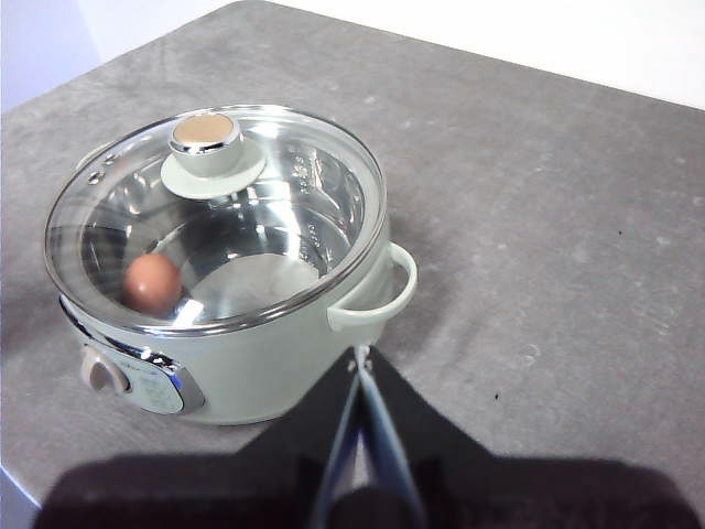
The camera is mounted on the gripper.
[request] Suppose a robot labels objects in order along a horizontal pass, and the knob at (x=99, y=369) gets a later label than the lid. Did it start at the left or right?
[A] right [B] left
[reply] A
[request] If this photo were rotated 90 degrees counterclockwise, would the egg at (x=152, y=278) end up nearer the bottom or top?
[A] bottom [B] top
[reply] A
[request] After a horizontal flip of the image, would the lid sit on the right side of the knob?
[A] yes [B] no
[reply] B
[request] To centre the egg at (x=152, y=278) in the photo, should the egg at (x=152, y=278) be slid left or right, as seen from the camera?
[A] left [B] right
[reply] B
